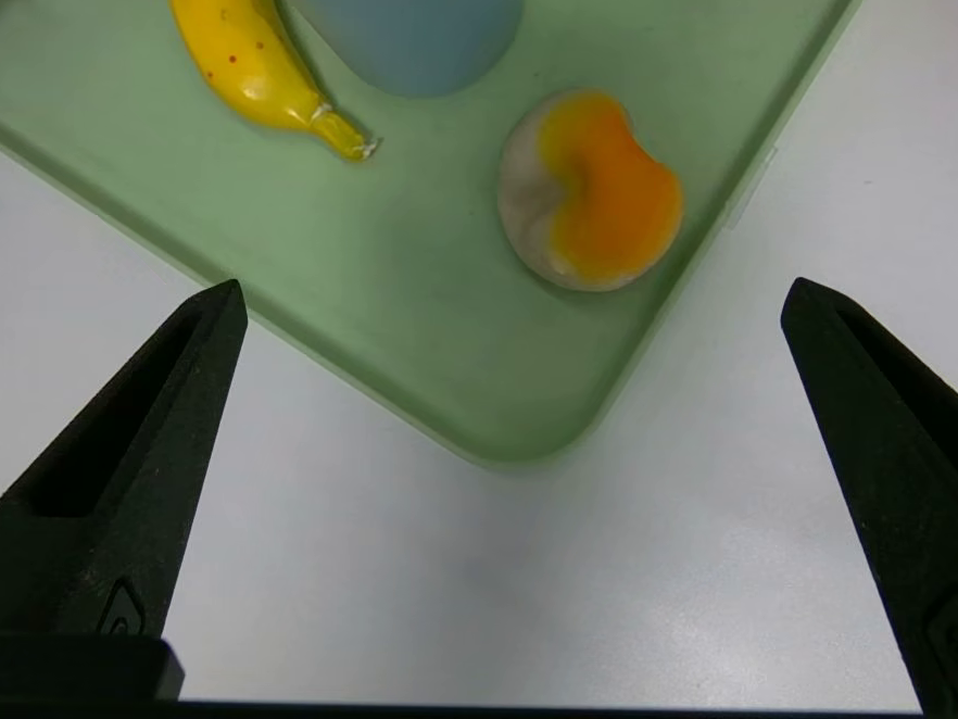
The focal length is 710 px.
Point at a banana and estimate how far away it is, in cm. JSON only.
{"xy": [230, 25], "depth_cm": 23.6}
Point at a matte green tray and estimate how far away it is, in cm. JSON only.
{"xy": [385, 277], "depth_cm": 25.3}
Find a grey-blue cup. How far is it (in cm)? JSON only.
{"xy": [408, 0], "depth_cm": 18.0}
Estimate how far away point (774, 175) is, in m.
0.231
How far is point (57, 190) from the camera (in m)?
0.285
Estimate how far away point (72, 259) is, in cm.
28.1
